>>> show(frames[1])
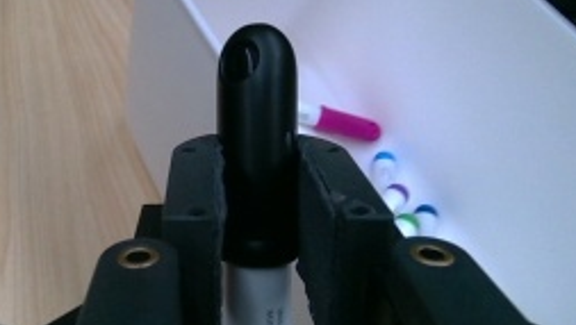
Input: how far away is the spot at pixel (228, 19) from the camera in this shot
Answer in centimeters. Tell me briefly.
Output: Looks like 31.1 cm.
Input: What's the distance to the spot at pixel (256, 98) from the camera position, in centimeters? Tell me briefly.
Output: Approximately 9.9 cm.
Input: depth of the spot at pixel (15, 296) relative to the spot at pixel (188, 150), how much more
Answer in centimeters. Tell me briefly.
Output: Roughly 13.1 cm farther from the camera.
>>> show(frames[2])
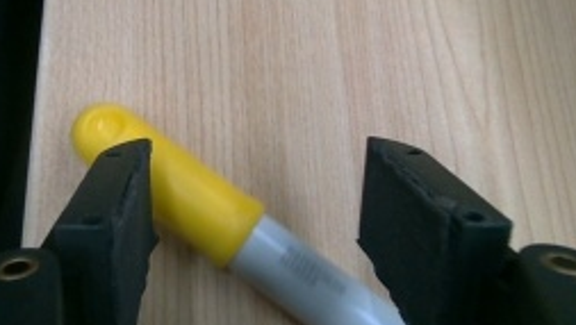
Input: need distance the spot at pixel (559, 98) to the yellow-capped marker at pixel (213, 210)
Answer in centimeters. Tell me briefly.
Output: They're about 10.9 cm apart.
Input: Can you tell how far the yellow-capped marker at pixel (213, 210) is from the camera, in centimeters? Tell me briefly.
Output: I'd say 10.2 cm.
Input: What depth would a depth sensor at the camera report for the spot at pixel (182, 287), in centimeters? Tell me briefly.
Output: 11.4 cm, roughly.
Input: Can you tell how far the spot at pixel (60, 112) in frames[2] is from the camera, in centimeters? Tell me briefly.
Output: 11.8 cm, roughly.
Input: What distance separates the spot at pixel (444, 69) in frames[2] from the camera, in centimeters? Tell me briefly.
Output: Roughly 14.8 cm.
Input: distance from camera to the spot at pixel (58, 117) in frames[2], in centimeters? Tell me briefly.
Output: Its depth is about 11.8 cm.
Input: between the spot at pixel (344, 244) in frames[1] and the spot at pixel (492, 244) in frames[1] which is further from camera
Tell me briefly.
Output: The more distant is the spot at pixel (492, 244) in frames[1].
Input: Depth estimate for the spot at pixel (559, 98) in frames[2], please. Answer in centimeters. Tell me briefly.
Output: It's about 15.3 cm away.
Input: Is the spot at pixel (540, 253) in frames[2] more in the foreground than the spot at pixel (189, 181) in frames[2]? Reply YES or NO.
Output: YES.
